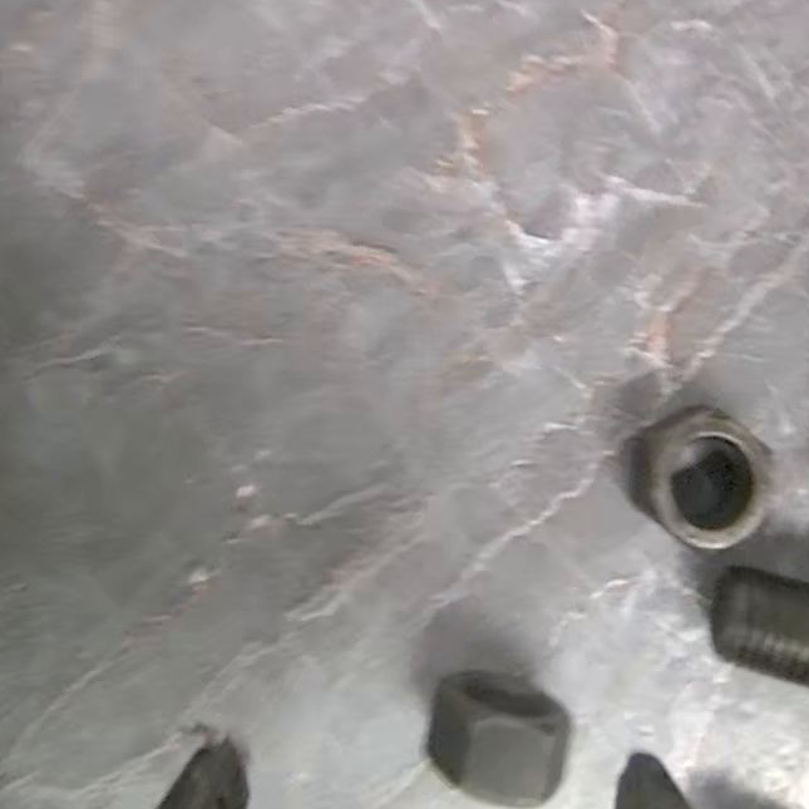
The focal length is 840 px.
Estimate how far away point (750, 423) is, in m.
0.15
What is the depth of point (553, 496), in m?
0.15
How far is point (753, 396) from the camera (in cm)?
14.9
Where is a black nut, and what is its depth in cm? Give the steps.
Location: (498, 730)
Opposite edges: (430, 724), (565, 751)
Span in the image = sqrt((565 - 430)^2 + (751 - 724)^2) = 138 px
Real span: about 2.1 cm
Distance = focal length * real span / span in the image = 840 * 2.1 / 138 = 12.8 cm
